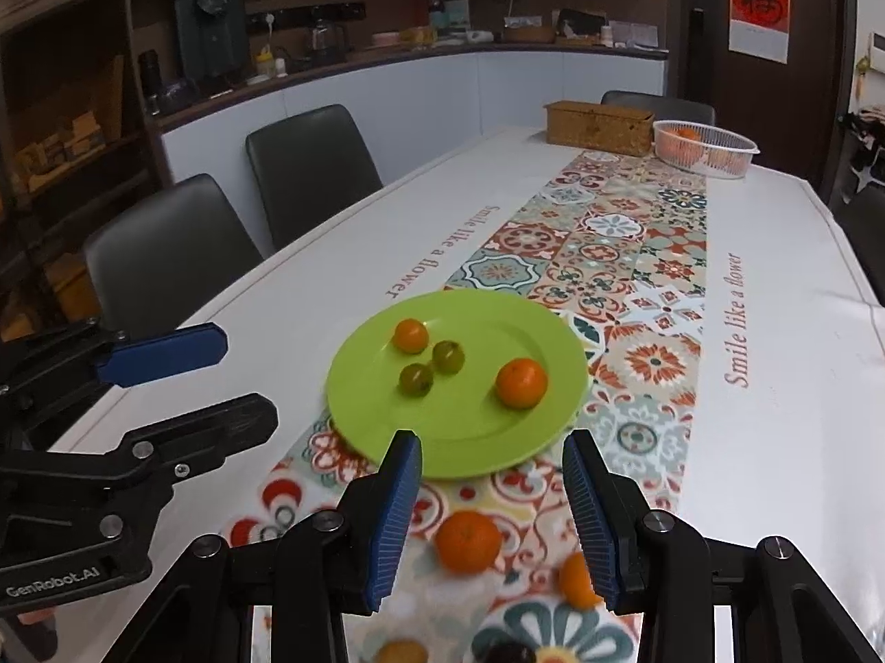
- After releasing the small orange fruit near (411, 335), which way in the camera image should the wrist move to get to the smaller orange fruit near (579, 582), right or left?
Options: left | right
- right
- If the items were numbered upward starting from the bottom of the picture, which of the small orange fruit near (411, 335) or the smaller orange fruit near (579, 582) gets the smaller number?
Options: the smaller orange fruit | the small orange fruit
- the smaller orange fruit
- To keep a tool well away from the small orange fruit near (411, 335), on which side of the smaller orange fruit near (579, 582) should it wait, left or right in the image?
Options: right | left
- right
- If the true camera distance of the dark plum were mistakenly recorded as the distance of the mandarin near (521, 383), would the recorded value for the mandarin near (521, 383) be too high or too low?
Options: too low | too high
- too low
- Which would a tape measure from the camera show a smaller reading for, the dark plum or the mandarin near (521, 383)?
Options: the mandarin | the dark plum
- the dark plum
